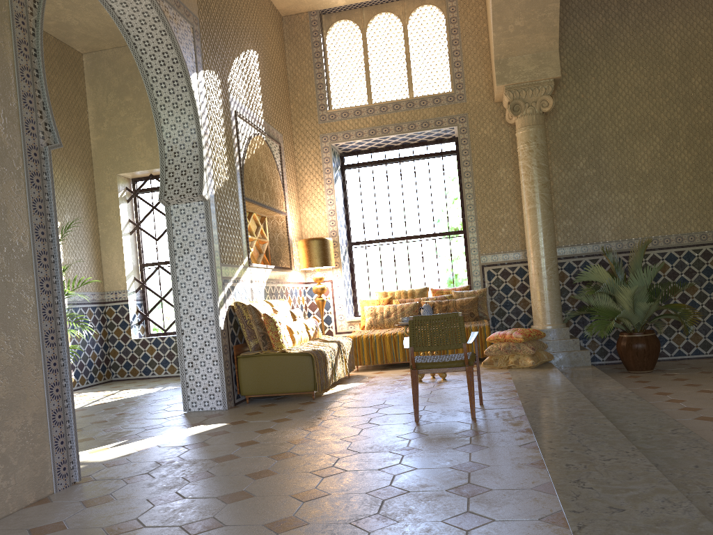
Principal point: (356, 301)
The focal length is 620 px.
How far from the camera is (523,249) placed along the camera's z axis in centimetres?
1306

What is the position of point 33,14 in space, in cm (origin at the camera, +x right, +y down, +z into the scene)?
(-298, -265, 569)

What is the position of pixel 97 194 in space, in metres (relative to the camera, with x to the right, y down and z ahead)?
(-6.29, -2.62, 14.96)

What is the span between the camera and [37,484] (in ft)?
17.1

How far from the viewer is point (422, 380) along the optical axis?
10.2 m

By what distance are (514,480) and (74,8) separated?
515 inches

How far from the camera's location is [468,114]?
520 inches

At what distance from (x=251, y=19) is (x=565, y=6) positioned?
647 centimetres

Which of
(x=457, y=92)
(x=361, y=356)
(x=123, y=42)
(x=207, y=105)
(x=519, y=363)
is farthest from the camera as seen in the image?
(x=123, y=42)

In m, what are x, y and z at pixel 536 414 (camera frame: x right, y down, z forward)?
(2.01, 1.25, 6.88)

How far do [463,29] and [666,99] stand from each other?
4406 mm

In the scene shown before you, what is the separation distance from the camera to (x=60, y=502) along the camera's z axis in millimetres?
5099

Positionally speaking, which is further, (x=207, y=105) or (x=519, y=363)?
(x=519, y=363)

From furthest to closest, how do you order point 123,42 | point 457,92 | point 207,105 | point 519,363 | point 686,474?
point 123,42, point 457,92, point 519,363, point 207,105, point 686,474

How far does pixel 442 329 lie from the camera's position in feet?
23.1

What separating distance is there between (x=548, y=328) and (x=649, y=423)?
17.8 feet

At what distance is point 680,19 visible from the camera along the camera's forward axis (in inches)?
487

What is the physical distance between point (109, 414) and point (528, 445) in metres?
6.81

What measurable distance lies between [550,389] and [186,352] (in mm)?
5251

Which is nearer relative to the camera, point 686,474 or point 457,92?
point 686,474

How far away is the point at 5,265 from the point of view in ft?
16.7

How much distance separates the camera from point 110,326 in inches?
589

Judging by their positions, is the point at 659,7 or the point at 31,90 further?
the point at 659,7
